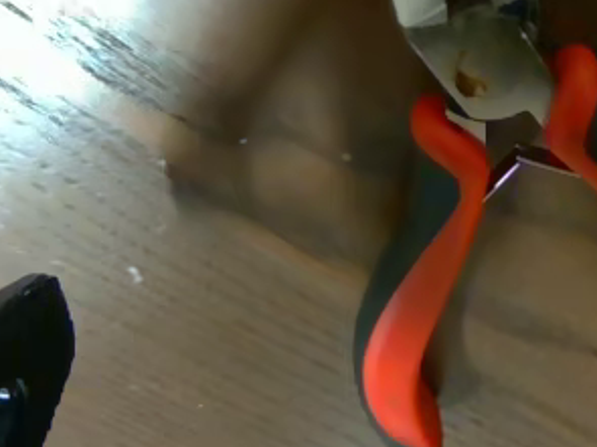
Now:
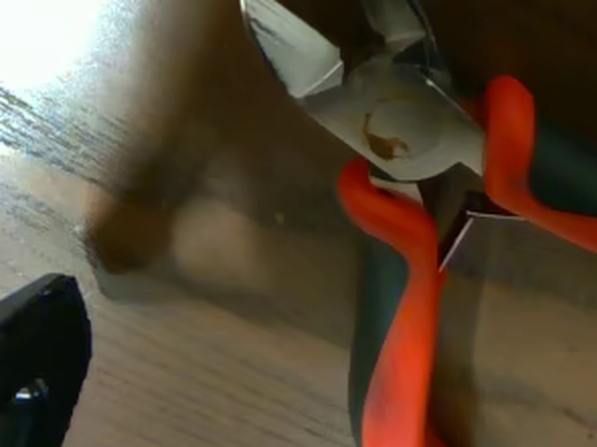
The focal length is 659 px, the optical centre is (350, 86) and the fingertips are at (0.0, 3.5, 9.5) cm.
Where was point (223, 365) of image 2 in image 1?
[281, 295]
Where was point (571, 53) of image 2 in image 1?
out of view
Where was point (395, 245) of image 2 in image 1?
[453, 172]
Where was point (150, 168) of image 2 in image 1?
[232, 108]
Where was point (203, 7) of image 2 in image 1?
out of view
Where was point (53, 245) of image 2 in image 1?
[138, 178]
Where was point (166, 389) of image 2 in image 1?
[228, 319]
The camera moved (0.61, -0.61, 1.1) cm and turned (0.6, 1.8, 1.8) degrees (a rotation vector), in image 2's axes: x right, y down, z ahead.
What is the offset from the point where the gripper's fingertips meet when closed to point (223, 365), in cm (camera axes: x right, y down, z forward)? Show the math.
Same point in image 1: (281, 295)
Lens distortion: small
Corrected for the turn = (281, 295) rotated by (-0.6, -1.8, -1.8) degrees = (266, 306)
Disparity in y = 306 - 365 = -59 px
Pixels from centre = 306 - 86 = 220 px
Depth = (focal length * move down - pixels from centre * move ahead) / disparity = (659 * (-0.61) - 220 * 1.1) / (-59) = (-401.99 - 242) / (-59) = -643.99 / (-59) = 10.9 cm
Right of the camera = (x - centre x) * depth / focal length = (223 - 350) * 10.9 / 659 = -2.1 cm
Down from the camera = (y - centre y) * depth / focal length = (365 - 86) * 10.9 / 659 = 4.6 cm
Offset = (right, down, depth) - fingertips = (-2.1, 4.6, 10.9) - (0.0, 3.5, 9.5) = (-2.1, 1.1, 1.4) cm
Between the fingers? maybe
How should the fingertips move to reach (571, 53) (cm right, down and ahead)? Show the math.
Same point in image 1: out of view, so can't triangulate
Depth by eye: about 7.5 cm
Right of the camera = (x - centre x) * depth / focal length = (571 - 350) * 7.5 / 659 = 2.5 cm
Down from the camera = (y - centre y) * depth / focal length = (53 - 86) * 7.5 / 659 = -0.4 cm
Offset = (right, down, depth) - fingertips = (2.5, -0.4, 7.5) - (0.0, 3.5, 9.5) = (2.5, -3.9, -2.0) cm
Between the fingers? no
